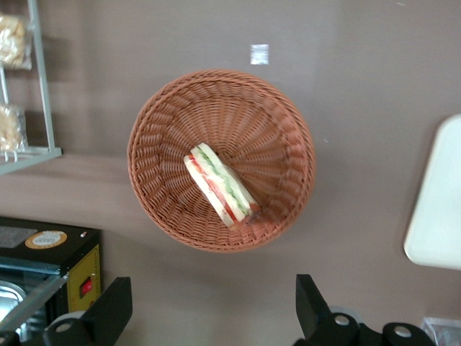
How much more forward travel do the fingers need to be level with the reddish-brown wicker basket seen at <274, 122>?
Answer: Approximately 309 millimeters.
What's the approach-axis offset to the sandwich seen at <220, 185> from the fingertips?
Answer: Approximately 251 millimeters.
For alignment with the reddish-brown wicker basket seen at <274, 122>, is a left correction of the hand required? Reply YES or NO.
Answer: NO.
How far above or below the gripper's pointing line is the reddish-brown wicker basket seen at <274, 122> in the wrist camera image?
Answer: Up 92 millimeters.
